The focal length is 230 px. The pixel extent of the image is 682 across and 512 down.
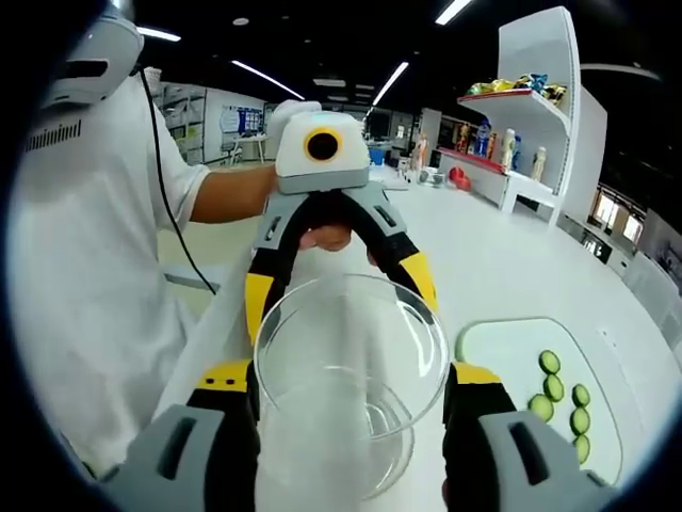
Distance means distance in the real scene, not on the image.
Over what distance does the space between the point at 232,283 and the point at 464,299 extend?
0.928 ft

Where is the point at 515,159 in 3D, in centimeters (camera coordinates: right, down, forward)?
(85.2, -51.8, 88.8)

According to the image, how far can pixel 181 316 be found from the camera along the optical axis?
291 millimetres

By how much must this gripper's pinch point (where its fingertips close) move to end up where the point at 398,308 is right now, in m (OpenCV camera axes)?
(0.017, -0.022, 0.014)

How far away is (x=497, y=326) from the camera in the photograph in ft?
0.683

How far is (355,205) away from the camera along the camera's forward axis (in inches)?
7.20

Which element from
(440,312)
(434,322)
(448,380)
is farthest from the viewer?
(440,312)

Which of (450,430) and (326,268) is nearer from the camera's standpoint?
(450,430)

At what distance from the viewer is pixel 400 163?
42.22 inches

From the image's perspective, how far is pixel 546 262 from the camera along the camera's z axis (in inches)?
15.30

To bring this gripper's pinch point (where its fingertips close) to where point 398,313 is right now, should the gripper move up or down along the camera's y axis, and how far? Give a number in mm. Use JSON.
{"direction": "up", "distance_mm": 19}

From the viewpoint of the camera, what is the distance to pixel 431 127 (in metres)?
5.714

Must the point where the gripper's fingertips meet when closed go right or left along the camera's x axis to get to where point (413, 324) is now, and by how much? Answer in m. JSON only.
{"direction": "right", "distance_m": 0.026}

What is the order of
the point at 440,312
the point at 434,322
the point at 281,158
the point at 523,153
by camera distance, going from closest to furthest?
the point at 434,322 < the point at 281,158 < the point at 440,312 < the point at 523,153

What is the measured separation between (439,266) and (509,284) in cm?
12.7

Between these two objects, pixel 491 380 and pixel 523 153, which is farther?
pixel 523 153

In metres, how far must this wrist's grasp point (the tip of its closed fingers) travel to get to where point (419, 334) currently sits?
0.029

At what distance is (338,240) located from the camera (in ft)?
0.684

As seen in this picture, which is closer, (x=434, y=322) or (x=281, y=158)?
(x=434, y=322)

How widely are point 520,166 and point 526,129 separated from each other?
0.720ft

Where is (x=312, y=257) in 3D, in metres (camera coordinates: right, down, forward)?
(-0.058, 0.001, 0.303)

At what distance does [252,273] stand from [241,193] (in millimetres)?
198

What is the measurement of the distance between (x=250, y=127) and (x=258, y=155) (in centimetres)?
128.0

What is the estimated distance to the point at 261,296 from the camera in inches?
5.15

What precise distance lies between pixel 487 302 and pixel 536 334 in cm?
8.3

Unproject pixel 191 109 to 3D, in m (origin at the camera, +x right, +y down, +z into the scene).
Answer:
(-3.366, -3.032, 2.921)

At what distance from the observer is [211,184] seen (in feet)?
0.918
